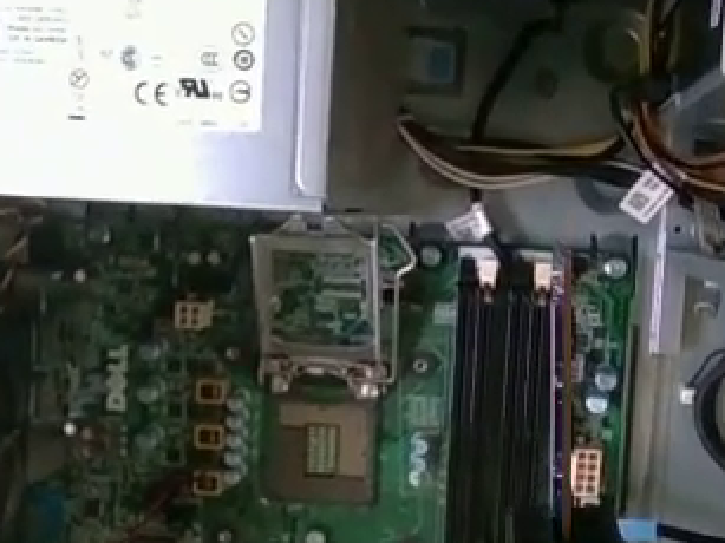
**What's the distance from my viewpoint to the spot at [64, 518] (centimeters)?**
roughly 39.6 cm

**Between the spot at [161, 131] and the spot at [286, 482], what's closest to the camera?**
the spot at [161, 131]

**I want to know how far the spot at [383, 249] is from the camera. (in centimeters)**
roughly 36.3 cm

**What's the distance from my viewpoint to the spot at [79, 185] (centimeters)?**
roughly 23.6 cm

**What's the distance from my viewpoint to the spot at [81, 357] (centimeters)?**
roughly 39.1 cm

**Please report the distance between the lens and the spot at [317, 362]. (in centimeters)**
roughly 36.9 cm

